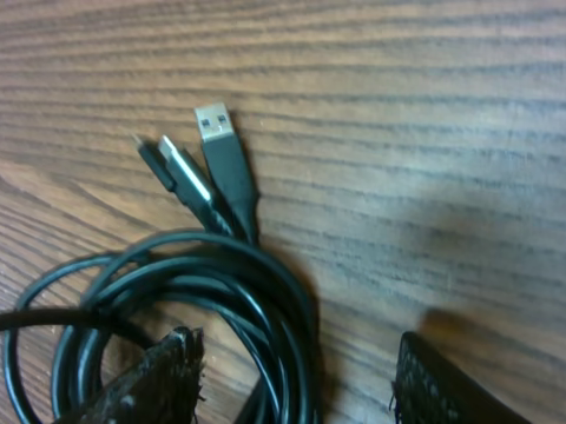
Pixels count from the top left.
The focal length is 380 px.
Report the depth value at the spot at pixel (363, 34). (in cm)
13.0cm.
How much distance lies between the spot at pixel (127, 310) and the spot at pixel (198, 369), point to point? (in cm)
5.3cm.
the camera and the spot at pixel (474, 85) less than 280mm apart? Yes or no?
Yes.
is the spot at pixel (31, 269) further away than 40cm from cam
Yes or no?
No.
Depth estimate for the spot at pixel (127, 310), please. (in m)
0.135m.
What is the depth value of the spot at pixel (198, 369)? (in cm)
9.4cm.
